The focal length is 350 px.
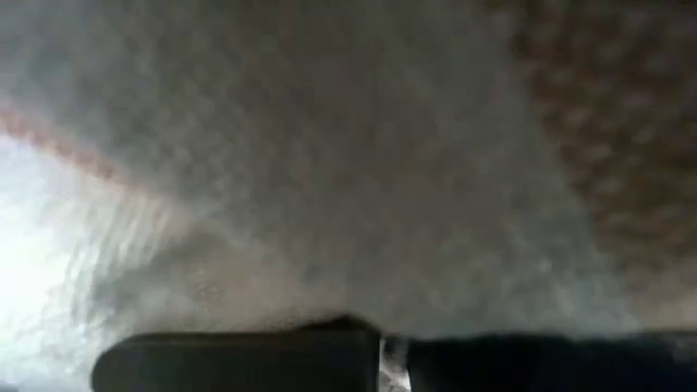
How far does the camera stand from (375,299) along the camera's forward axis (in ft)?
0.192

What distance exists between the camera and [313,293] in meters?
0.059

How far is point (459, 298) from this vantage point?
55mm

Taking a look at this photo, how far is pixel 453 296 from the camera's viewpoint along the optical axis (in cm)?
5.6

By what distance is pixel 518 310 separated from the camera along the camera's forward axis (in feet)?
0.179

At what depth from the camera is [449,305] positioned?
5.6cm

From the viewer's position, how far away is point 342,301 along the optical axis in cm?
5.9

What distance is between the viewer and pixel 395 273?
5.6cm
